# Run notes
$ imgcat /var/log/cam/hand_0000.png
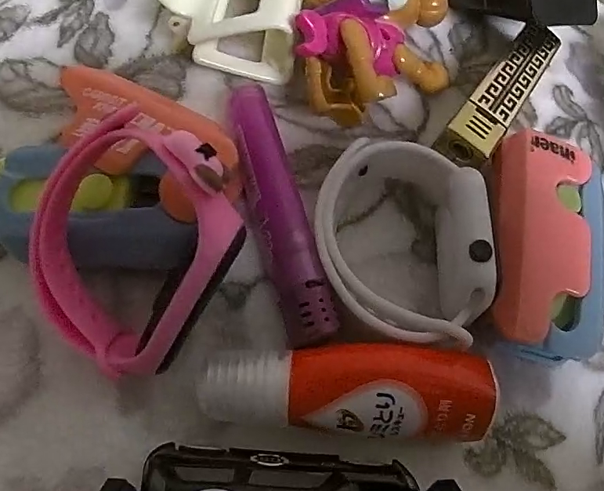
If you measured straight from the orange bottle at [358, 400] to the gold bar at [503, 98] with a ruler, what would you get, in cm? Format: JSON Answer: {"answer_cm": 10}
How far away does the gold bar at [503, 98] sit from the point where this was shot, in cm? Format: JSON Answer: {"answer_cm": 14}
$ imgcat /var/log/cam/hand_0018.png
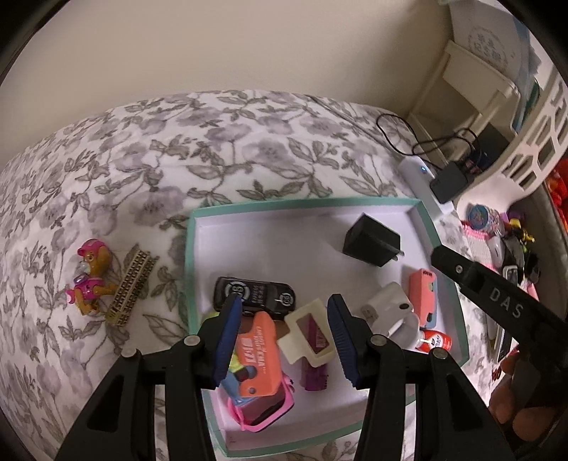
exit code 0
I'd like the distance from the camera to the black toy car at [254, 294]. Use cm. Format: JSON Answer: {"answer_cm": 17}
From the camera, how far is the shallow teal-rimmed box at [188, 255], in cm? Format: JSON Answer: {"answer_cm": 17}
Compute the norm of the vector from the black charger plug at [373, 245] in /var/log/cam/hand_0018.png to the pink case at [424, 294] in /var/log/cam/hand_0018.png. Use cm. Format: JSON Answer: {"answer_cm": 9}
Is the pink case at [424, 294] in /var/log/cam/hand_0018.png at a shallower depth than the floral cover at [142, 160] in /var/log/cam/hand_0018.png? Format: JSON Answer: {"answer": true}
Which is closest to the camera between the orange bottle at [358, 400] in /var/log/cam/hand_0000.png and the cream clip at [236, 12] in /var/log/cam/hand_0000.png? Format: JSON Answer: {"answer": "orange bottle"}
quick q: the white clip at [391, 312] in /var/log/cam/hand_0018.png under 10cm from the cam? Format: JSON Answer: {"answer": false}
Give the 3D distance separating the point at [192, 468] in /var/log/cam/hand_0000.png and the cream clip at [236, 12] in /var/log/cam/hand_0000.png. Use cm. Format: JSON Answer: {"answer_cm": 14}
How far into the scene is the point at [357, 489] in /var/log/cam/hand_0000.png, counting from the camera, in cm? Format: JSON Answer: {"answer_cm": 9}
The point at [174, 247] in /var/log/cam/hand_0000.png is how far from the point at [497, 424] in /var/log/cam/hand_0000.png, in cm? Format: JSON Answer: {"answer_cm": 10}
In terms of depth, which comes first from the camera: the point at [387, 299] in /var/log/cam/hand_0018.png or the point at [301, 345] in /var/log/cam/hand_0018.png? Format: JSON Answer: {"answer": "point at [301, 345] in /var/log/cam/hand_0018.png"}
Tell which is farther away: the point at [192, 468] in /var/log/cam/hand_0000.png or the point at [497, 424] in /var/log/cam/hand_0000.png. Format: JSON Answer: {"answer": "point at [497, 424] in /var/log/cam/hand_0000.png"}
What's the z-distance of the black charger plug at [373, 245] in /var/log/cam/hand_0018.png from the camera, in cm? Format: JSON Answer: {"answer_cm": 20}
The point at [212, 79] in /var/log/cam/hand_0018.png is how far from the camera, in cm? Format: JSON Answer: {"answer_cm": 33}
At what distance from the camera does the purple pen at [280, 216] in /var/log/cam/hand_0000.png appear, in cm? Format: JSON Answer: {"answer_cm": 12}
